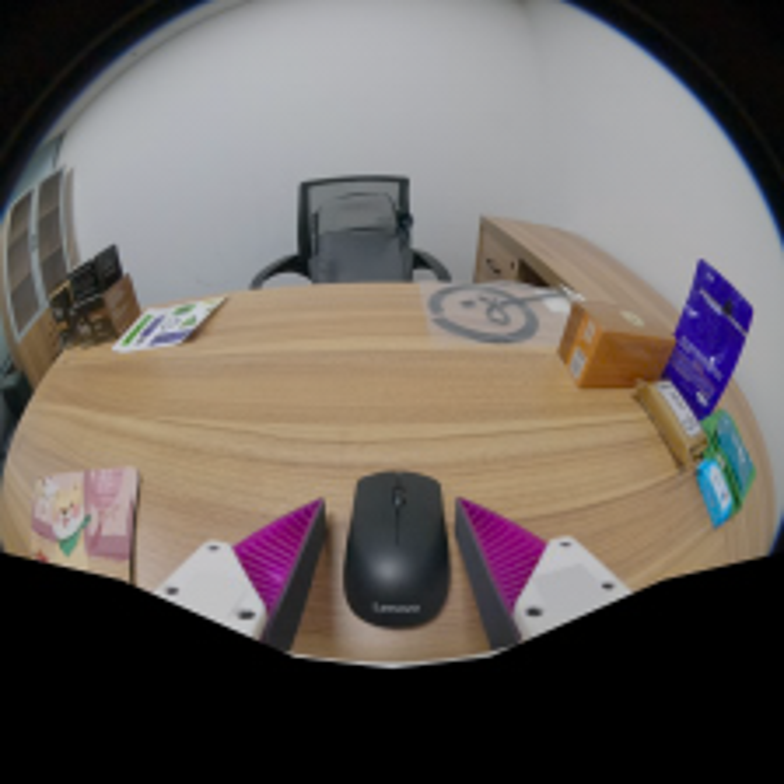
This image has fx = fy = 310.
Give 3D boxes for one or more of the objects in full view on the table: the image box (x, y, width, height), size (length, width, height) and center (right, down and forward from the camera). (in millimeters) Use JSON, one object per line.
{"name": "black computer mouse", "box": [343, 472, 109, 154], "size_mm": [100, 56, 30], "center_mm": [2, 91, 164]}

